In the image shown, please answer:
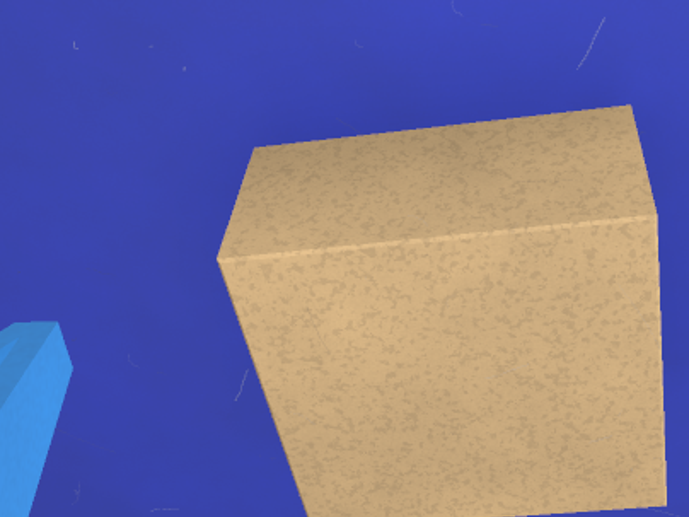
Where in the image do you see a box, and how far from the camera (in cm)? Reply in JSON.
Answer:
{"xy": [457, 318], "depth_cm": 25.3}

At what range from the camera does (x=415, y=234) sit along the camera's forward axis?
242 mm

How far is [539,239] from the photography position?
23.6 centimetres

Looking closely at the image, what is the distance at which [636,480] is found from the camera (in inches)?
11.16

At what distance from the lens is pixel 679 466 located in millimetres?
354

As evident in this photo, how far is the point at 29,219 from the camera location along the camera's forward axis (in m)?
0.316

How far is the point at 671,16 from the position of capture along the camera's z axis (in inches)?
9.93
